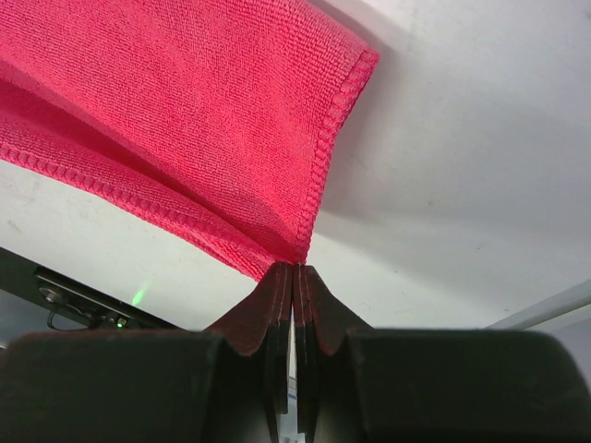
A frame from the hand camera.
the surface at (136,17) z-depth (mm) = 123
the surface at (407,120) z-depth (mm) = 127
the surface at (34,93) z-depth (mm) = 159
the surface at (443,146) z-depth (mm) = 130
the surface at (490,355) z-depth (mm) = 31
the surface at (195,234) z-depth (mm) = 159
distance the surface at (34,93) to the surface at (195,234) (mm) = 95
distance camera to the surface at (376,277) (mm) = 199
